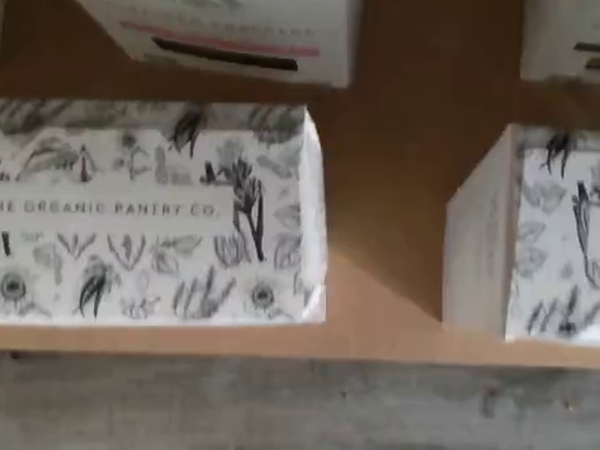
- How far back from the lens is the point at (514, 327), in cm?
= 21.4
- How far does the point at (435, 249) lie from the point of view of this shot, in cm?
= 40.1
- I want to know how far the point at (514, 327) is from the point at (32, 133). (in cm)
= 14.9
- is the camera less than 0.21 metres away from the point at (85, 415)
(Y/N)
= N
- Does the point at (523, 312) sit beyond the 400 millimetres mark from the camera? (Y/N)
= N
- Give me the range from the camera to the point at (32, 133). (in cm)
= 22.8
